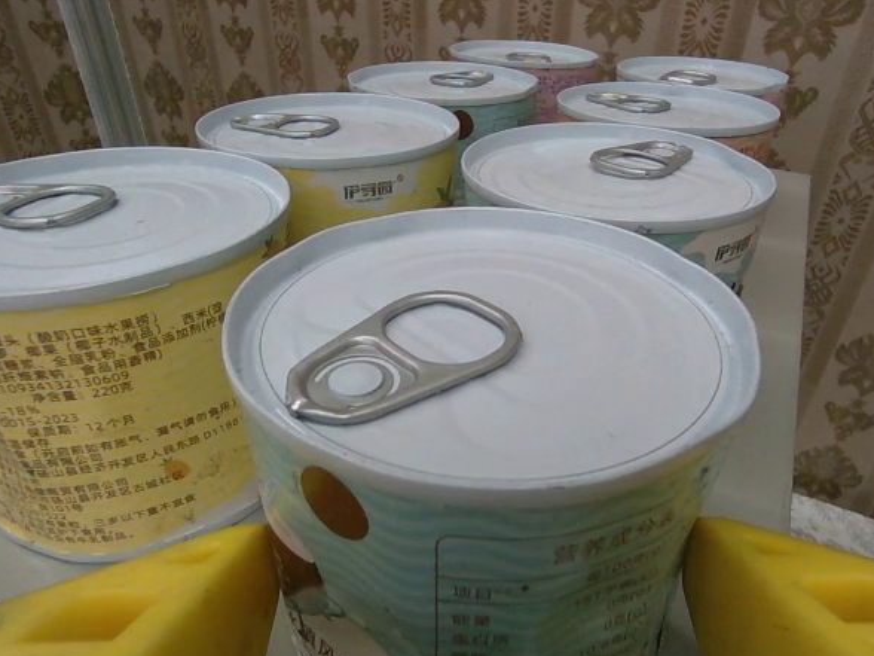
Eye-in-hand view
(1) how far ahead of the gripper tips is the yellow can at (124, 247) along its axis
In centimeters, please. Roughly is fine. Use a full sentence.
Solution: The approach-axis offset between the TCP and the yellow can at (124, 247) is 3 centimeters.
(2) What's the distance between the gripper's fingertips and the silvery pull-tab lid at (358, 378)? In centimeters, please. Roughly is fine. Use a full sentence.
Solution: Distance from the claw tips to the silvery pull-tab lid at (358, 378) is estimated at 4 centimeters.
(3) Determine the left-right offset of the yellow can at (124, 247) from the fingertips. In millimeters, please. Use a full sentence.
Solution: With respect to the gripper tips, the lateral displacement of the yellow can at (124, 247) is 62 millimeters to the left.
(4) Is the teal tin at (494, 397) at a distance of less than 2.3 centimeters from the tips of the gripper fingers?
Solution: No.
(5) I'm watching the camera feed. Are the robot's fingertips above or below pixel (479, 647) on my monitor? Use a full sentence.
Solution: In the image, the robot's fingertips are above pixel (479, 647).
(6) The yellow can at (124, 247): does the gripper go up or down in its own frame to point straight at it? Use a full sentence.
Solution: In the end effector's frame, the vertical direction toward the yellow can at (124, 247) is up.
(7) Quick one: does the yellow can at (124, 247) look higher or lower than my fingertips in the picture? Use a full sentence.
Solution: In the picture, the yellow can at (124, 247) appears higher than the fingertips.
